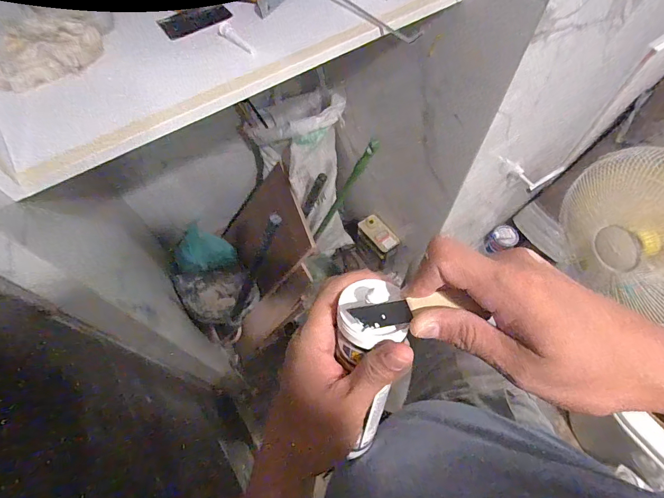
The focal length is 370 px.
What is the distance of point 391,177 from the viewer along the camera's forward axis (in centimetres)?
135.4

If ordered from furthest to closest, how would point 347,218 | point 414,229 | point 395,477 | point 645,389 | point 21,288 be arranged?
1. point 347,218
2. point 414,229
3. point 21,288
4. point 395,477
5. point 645,389

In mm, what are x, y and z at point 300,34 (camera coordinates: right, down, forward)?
(-55, -372, 632)

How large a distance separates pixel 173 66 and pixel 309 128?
1.922 feet

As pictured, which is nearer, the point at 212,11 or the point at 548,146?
the point at 212,11

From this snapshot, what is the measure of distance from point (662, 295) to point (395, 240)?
0.816 m

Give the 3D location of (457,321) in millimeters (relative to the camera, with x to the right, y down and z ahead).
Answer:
(72, 42, 211)

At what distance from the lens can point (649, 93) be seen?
1274mm

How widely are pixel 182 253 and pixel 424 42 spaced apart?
107.4cm

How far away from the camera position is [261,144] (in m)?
1.396

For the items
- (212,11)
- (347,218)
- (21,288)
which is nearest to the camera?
(21,288)

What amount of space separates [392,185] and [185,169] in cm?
82.9

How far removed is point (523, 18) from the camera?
611mm

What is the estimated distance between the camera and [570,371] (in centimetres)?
18.6

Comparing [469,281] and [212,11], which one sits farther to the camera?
[212,11]

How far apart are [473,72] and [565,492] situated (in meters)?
0.743

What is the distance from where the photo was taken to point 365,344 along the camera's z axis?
0.232 meters

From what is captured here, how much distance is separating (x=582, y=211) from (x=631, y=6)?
0.481 metres

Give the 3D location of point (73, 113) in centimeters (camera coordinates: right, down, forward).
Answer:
(-38.3, -20.0, 54.1)

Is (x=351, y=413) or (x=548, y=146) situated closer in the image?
(x=351, y=413)

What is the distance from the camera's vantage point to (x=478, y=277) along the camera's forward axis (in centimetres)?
19.8

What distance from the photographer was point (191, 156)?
147.1cm

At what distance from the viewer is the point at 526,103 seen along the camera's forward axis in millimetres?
789
